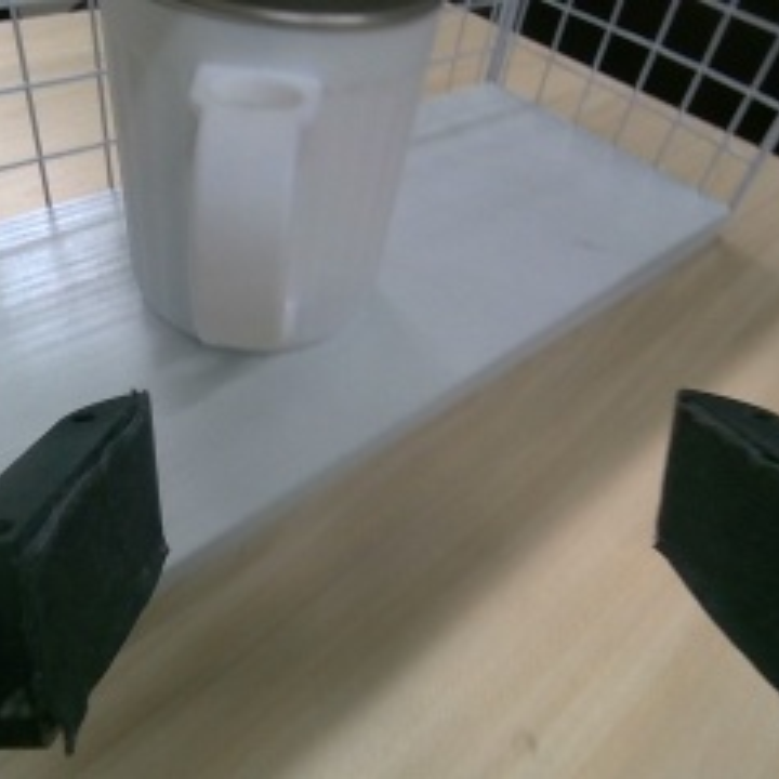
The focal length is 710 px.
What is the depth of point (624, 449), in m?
0.237
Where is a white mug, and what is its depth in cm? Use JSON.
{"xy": [267, 89], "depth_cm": 15.4}
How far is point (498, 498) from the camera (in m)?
0.215
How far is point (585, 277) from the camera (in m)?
0.278
